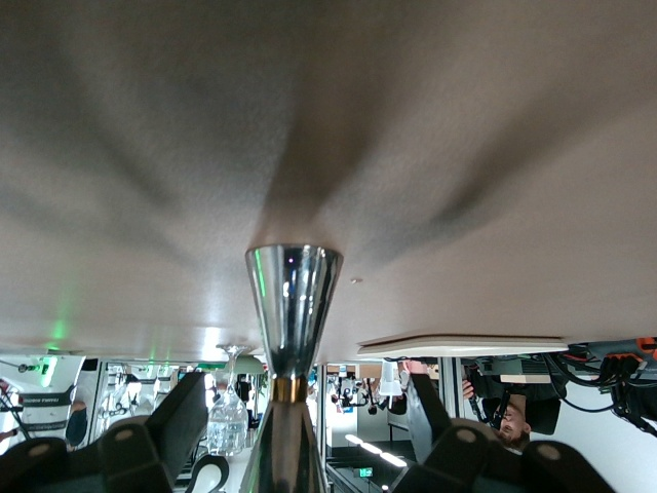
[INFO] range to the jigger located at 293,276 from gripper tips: 2.2 inches
